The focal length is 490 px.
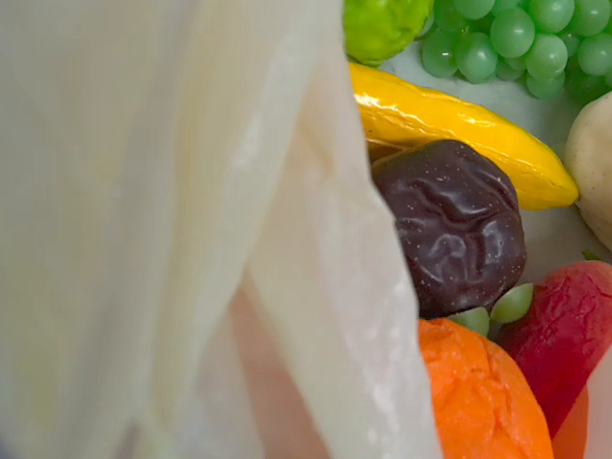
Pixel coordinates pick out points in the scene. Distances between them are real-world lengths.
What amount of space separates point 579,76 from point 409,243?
13.5 cm

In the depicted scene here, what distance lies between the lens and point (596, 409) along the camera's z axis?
108mm

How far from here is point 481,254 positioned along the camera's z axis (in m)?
0.129

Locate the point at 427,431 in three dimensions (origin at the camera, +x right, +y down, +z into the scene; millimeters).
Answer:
(19, 29, 72)

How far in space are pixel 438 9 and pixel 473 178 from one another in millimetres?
93

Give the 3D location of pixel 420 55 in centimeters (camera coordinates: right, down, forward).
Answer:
(5.0, -7.1, 20.9)

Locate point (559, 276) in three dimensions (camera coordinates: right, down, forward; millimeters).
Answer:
(83, 15, 147)

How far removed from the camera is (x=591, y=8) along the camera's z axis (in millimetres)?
176

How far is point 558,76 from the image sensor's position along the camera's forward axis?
195 millimetres

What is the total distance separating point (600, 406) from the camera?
0.351 feet

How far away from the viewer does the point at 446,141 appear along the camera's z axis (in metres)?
0.141

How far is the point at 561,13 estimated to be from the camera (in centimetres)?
17.5

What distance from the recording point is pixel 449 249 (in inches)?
5.04

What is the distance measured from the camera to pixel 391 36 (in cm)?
15.9
